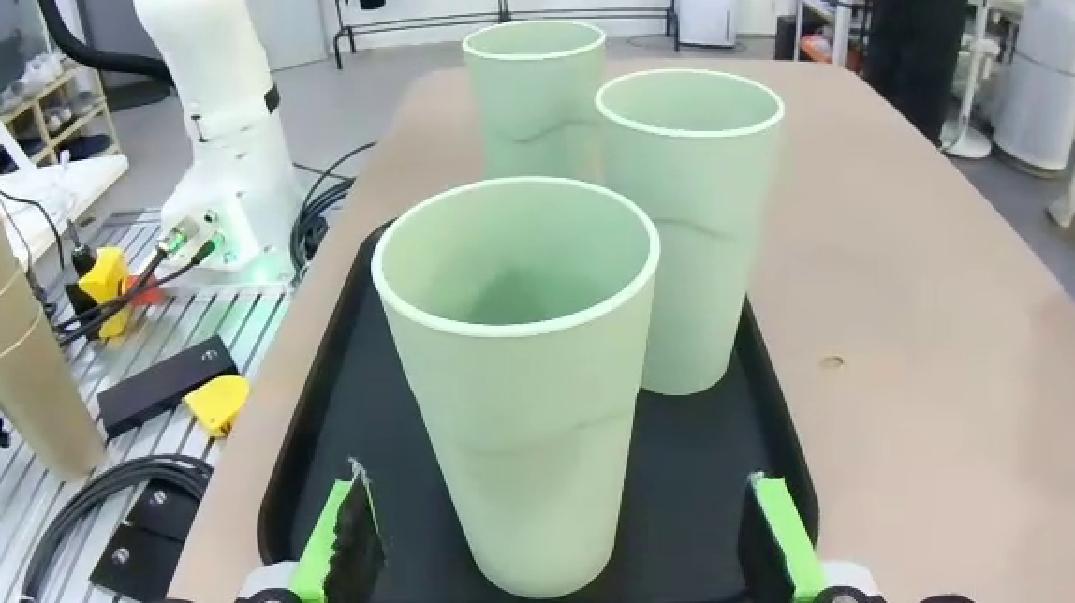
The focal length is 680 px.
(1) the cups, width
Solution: 7.5 cm.
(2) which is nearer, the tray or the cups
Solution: The cups.
